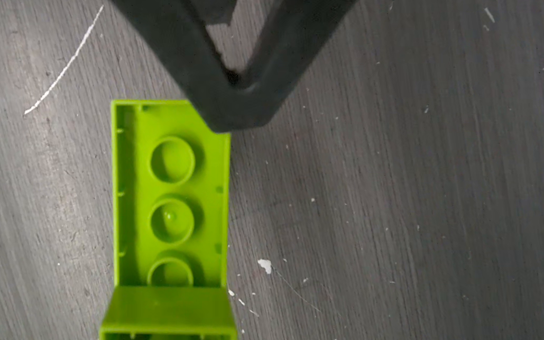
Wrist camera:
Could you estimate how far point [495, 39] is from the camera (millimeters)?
It's about 250 millimetres away.
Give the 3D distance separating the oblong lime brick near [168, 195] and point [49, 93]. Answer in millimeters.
Around 155 millimetres.
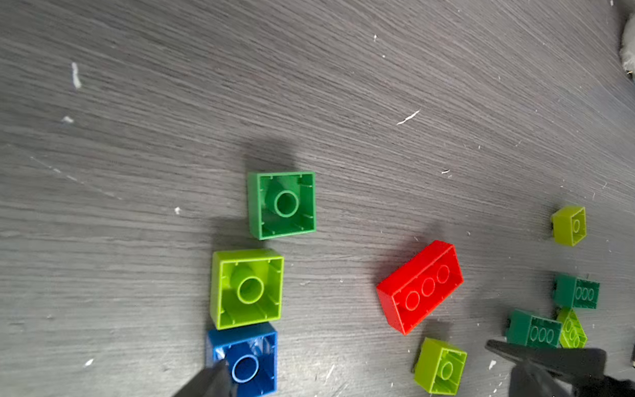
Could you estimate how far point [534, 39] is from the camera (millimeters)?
It's about 301 millimetres away.
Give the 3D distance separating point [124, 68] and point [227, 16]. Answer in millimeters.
Around 55 millimetres.
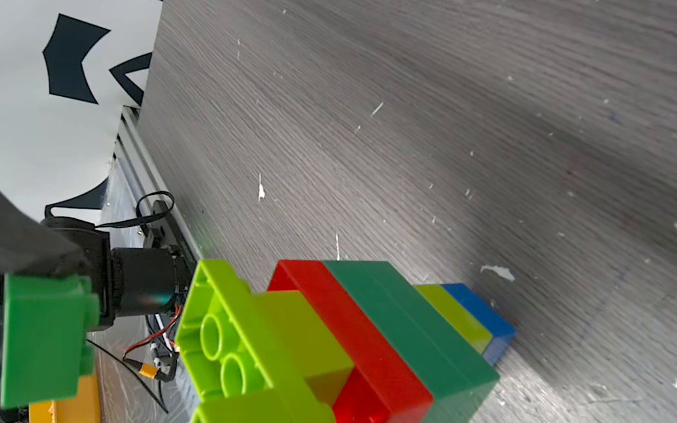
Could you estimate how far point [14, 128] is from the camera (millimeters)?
It's about 597 millimetres away.
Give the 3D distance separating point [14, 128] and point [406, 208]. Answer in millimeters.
Around 608 millimetres.
